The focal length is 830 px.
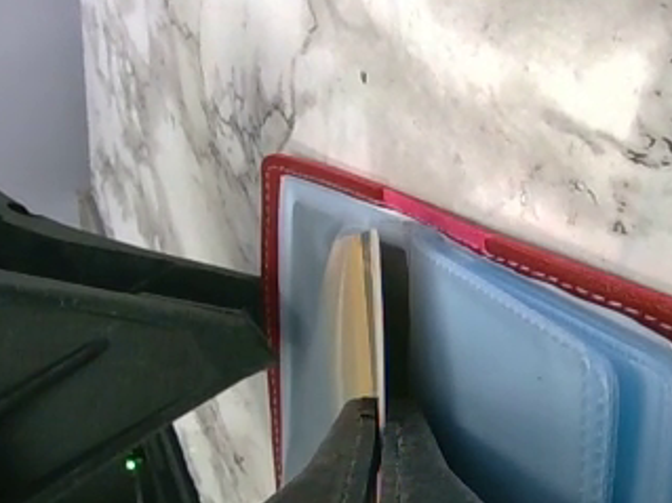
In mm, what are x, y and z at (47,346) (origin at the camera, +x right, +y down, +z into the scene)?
(-64, 21, 190)

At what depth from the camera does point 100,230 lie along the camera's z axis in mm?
608

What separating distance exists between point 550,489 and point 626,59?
0.056 metres

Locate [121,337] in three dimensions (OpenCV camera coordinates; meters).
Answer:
(-0.048, 0.020, 0.191)

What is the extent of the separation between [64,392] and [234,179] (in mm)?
99

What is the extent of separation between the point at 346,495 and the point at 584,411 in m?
0.031

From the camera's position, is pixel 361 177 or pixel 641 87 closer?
pixel 641 87

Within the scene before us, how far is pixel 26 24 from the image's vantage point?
2.024 feet

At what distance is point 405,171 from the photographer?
15.9 centimetres

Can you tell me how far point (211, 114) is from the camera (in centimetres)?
28.9

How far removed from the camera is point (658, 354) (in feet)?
0.295

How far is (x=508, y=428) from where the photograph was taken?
115 millimetres

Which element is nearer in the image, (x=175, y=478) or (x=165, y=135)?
(x=165, y=135)

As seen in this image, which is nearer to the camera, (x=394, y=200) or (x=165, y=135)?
(x=394, y=200)

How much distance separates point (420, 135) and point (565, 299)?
5.2cm

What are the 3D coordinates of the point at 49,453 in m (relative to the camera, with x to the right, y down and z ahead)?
(-0.066, 0.047, 0.195)

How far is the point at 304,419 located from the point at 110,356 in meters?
0.047

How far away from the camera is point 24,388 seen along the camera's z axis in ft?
0.624

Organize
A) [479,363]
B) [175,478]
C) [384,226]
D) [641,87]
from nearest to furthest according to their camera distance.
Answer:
[641,87]
[479,363]
[384,226]
[175,478]

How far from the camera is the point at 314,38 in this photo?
195 mm

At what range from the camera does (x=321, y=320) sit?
0.186 metres

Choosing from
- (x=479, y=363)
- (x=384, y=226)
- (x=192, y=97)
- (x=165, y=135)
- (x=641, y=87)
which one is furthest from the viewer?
(x=165, y=135)
